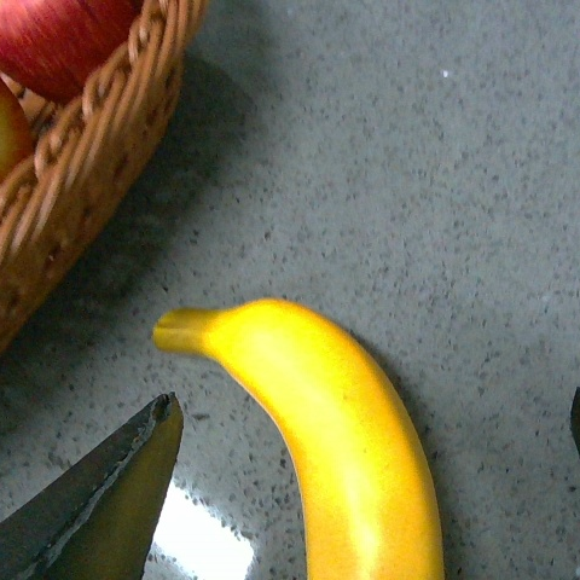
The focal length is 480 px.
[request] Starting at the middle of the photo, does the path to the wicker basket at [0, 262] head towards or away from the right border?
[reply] away from
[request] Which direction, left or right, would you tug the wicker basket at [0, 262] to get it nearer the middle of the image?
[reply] right
